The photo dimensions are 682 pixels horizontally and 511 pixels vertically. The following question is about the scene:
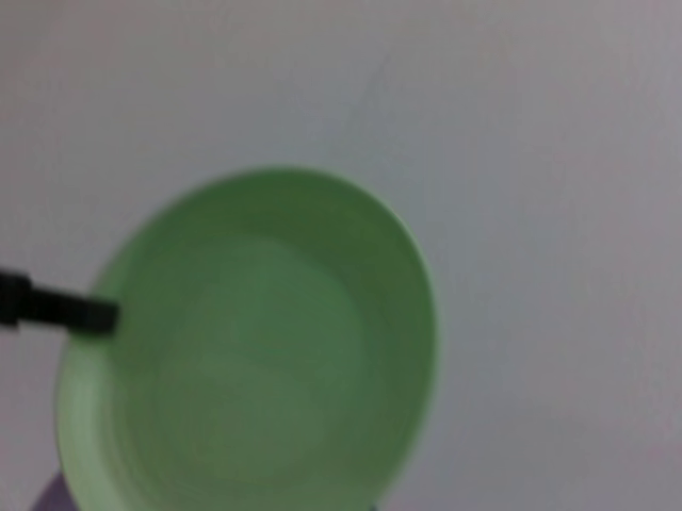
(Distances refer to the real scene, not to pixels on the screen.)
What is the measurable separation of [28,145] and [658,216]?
669 mm

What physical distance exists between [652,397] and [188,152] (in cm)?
52.4

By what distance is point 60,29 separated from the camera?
0.764 meters

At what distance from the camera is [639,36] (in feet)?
2.282

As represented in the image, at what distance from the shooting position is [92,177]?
72.0 centimetres

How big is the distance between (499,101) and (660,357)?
310 millimetres

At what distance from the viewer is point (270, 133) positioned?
73.2cm

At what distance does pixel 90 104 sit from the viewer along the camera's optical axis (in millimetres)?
735

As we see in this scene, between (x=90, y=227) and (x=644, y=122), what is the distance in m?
0.590

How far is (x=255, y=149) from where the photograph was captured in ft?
2.379

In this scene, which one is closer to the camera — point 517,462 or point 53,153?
point 517,462

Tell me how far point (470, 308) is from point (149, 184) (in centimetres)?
37.4

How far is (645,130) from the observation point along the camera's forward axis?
65.3 centimetres

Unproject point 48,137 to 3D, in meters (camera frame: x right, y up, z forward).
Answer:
(-0.337, 0.134, 0.733)

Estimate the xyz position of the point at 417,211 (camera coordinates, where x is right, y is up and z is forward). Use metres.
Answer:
(0.072, 0.048, 0.675)

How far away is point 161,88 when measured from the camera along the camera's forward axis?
735mm

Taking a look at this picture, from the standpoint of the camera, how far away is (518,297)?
61.5cm

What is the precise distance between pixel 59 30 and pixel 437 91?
0.447m

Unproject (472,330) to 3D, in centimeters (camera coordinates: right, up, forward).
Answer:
(11.8, -7.0, 61.2)
